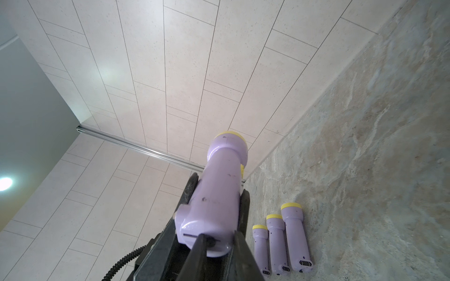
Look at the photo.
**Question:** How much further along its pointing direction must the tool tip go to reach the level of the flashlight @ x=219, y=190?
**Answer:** 2.9 centimeters

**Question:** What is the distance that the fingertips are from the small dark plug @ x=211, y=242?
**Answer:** 0.8 centimeters

